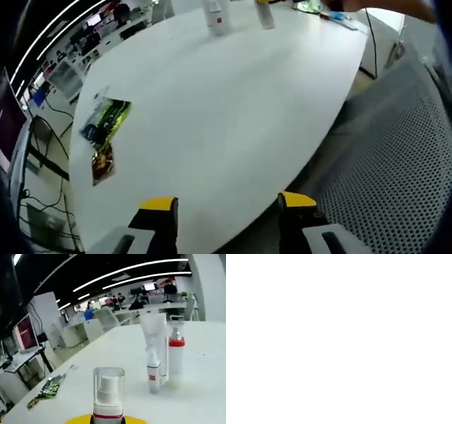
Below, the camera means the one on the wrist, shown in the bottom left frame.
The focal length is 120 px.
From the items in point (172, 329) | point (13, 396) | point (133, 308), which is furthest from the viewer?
point (133, 308)

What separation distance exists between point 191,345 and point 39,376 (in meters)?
2.299

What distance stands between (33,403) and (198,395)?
0.551m

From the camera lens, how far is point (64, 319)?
3834mm

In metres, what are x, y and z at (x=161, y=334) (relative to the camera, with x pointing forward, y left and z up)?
(0.234, -0.105, 0.014)

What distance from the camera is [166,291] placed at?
354.2 cm

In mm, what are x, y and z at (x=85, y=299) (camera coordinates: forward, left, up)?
(5345, 1290, 1972)

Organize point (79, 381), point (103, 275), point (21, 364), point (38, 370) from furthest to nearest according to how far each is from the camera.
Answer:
point (103, 275) > point (38, 370) > point (21, 364) > point (79, 381)

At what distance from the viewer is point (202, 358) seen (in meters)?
0.333

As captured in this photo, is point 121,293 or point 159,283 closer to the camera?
point 159,283

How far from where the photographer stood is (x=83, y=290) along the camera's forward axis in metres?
5.246

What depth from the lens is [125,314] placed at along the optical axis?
262.0 centimetres

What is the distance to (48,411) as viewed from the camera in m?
0.271

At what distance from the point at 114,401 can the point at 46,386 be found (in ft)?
1.512

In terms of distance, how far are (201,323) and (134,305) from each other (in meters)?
1.940

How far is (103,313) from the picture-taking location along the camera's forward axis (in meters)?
1.940

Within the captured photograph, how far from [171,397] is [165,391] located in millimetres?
25

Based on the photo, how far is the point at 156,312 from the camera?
207.5cm

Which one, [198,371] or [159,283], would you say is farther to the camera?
[159,283]

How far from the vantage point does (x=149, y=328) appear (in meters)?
0.242

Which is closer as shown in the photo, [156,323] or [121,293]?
[156,323]

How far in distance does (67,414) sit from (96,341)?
63.1 centimetres

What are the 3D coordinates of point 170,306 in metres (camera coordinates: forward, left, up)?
(2.049, -1.124, 0.688)
